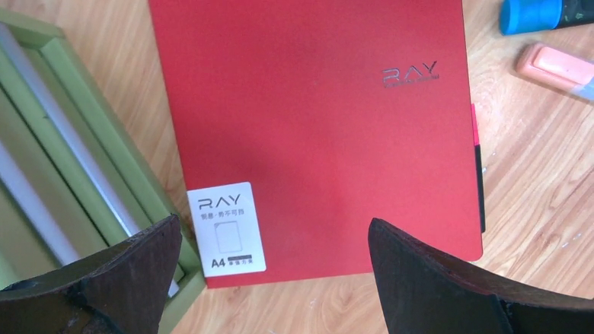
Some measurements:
Moving straight along its axis, the tool tip reaches the level of the red folder at (x=317, y=87) after 14.1cm.
To bring the tool in line with the red folder at (x=317, y=87), nudge it right.
